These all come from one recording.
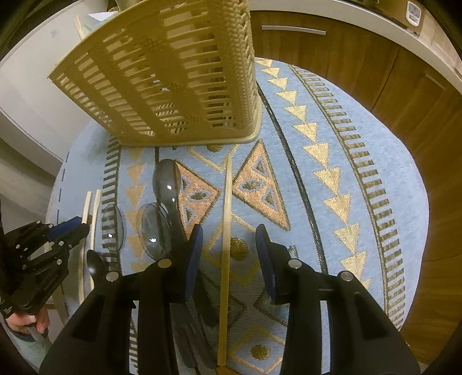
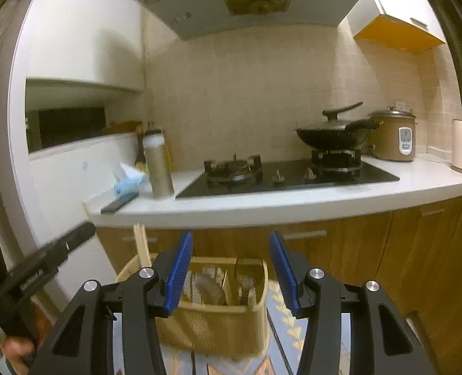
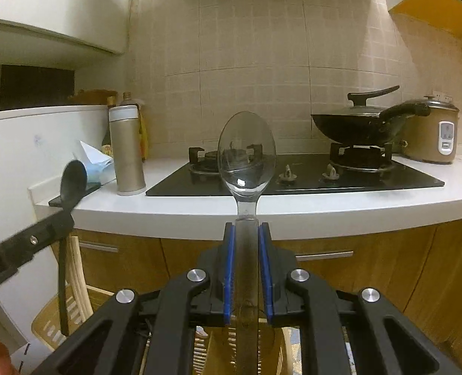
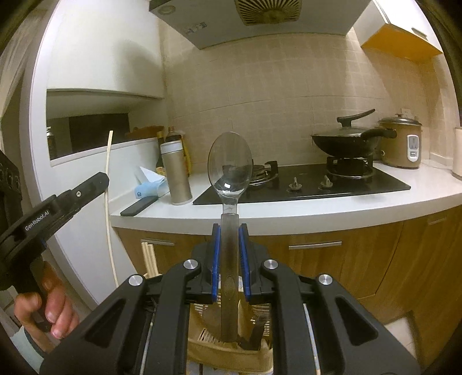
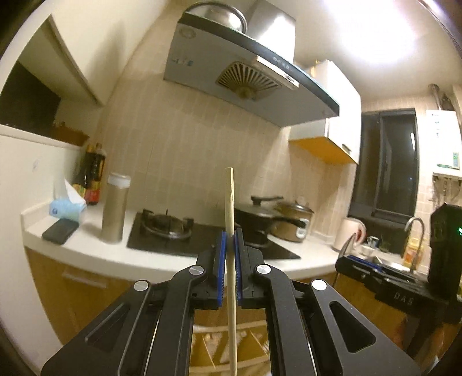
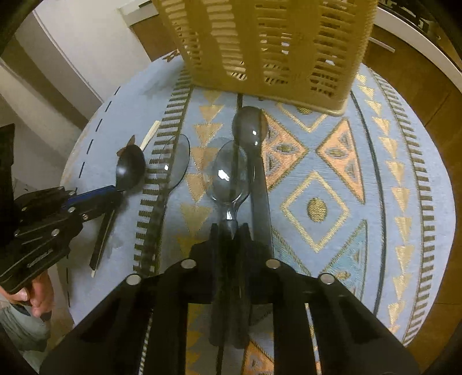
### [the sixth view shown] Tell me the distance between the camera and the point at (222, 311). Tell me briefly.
0.111 m, roughly.

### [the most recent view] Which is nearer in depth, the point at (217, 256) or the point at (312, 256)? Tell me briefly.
Looks like the point at (217, 256).

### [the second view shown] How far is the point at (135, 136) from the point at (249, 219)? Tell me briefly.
About 0.770 m.

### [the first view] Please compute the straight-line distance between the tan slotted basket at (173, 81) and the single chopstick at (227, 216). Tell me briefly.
Roughly 0.113 m.

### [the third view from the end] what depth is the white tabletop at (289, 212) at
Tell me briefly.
Roughly 0.399 m from the viewpoint.

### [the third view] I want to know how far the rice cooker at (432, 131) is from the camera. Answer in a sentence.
The depth is 0.571 m.

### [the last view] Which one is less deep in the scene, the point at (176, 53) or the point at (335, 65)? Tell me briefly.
Closer: the point at (335, 65)

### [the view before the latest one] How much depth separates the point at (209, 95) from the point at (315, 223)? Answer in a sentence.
The point at (315, 223) sits 0.520 m further back.

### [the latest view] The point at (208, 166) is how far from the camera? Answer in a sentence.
It's 0.150 m away.

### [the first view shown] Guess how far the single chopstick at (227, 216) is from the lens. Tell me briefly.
Around 0.148 m.

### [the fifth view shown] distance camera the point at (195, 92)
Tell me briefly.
About 0.934 m.

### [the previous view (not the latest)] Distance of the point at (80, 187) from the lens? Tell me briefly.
About 0.523 m from the camera.

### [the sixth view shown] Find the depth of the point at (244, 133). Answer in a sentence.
It's about 0.155 m away.

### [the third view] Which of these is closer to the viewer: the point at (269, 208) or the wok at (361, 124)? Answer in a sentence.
The point at (269, 208) sits closer.

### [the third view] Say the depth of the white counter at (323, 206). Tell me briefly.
Estimated at 0.377 m.

